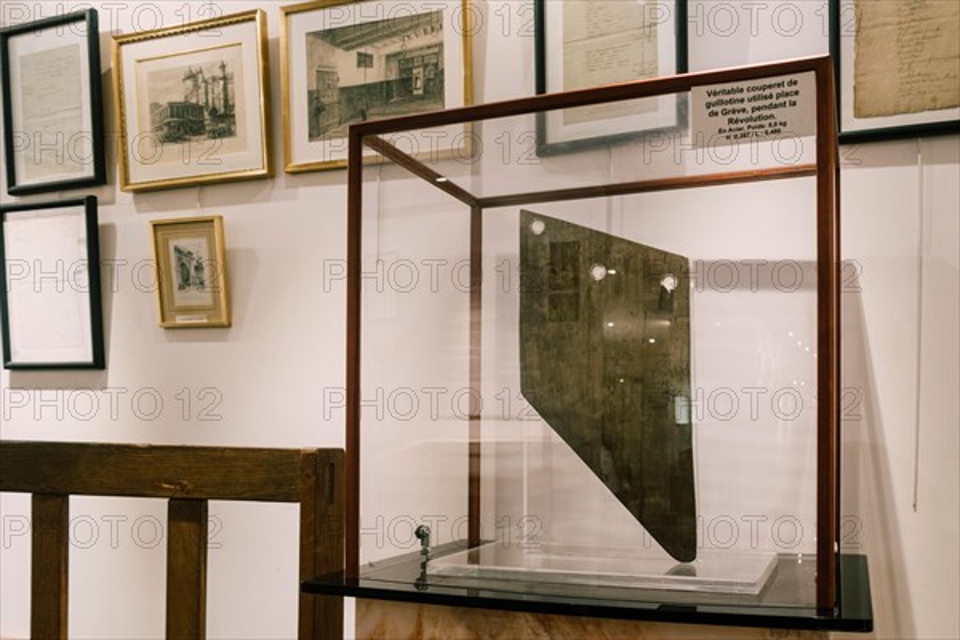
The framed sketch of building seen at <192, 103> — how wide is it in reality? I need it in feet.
1.1 feet
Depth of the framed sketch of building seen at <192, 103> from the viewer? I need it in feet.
9.7 feet
